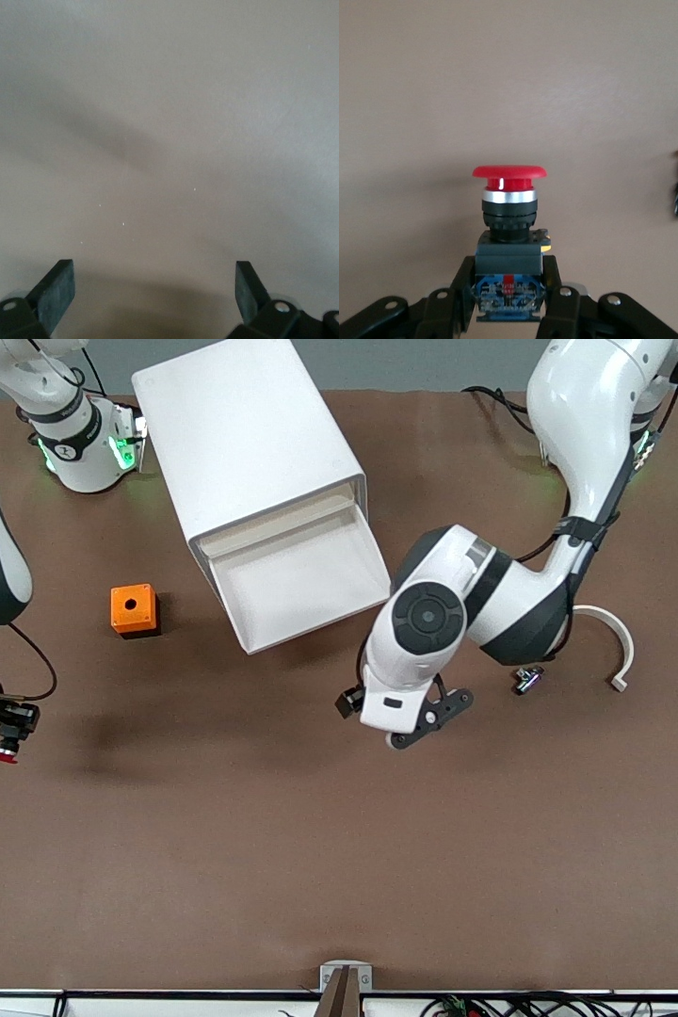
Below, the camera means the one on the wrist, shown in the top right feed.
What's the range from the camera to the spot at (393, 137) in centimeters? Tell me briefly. 28.8 centimeters from the camera.
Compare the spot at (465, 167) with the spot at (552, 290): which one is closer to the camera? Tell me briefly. It looks like the spot at (552, 290) is nearer.
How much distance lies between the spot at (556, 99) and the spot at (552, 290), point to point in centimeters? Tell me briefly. Just about 20.5 centimeters.
